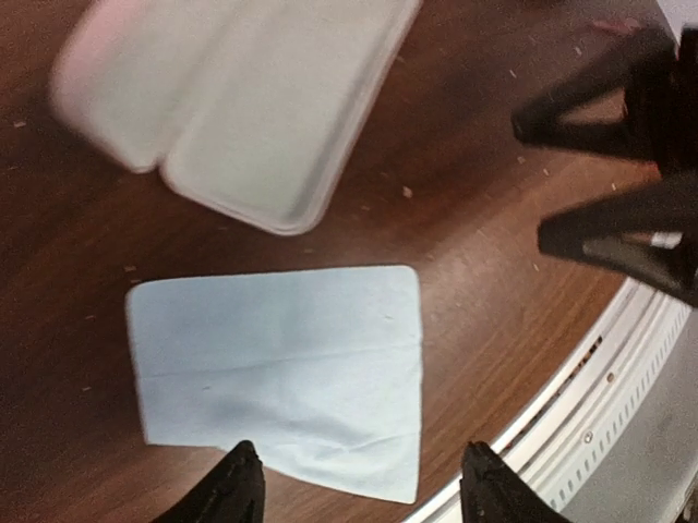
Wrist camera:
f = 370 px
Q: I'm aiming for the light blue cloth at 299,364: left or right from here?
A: Left.
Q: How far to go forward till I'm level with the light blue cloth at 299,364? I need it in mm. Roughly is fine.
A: 66 millimetres.
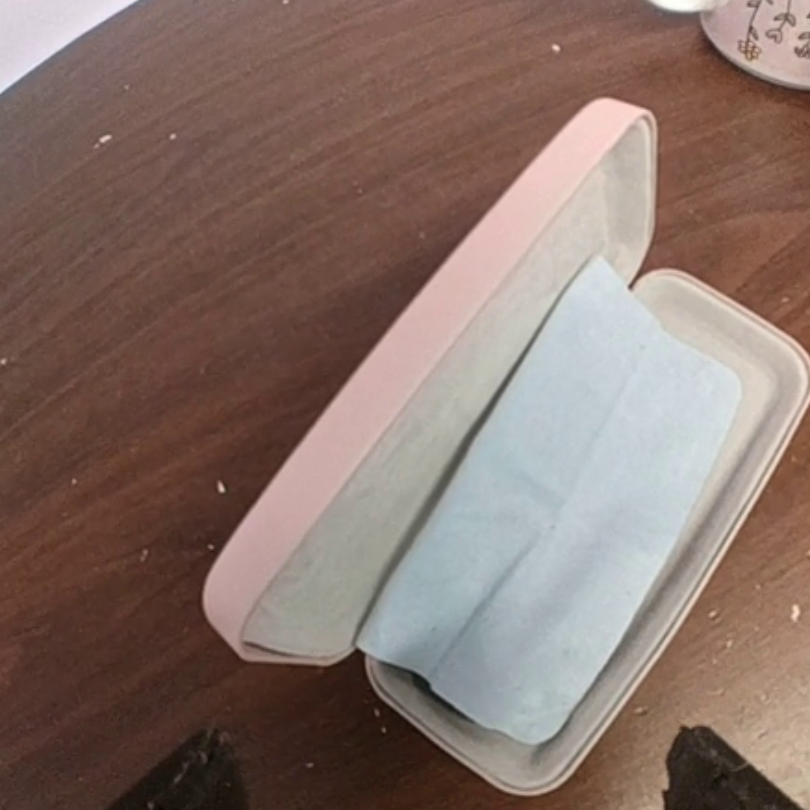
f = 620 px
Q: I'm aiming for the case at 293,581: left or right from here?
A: Left.
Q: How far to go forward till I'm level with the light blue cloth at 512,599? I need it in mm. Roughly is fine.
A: 74 millimetres.
